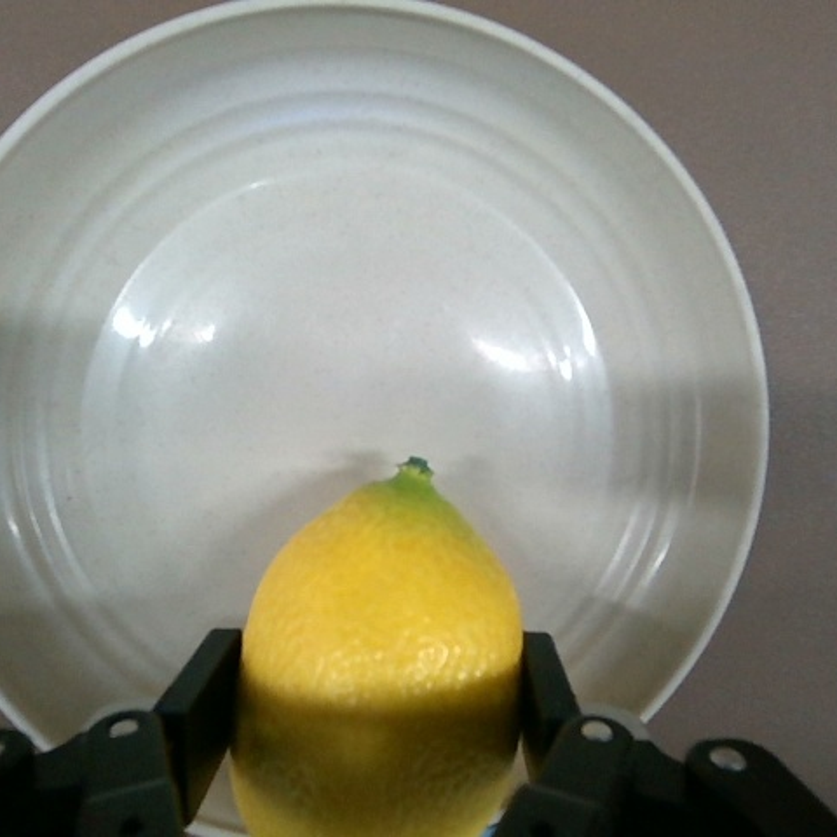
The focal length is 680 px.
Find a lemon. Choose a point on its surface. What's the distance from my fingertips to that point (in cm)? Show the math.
Where the fingertips would meet: at (379, 681), depth ≈ 16.4 cm
Lemon: at (375, 715), depth ≈ 12.1 cm
Forward = object depth − fingertip depth = 12.1 − 16.4 = -4.3 cm
Right of the fingertips ≈ 0.2 cm
Down from the fingertips ≈ -1.0 cm
Total distance = √(forward² + right² + down²) = √((-4.3)² + 0.2² + (-1.0)²) = 4.4 cm
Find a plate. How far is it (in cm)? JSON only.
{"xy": [290, 248], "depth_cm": 15.8}
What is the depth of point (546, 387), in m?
0.168
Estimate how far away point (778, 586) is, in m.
0.196
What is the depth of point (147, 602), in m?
0.163
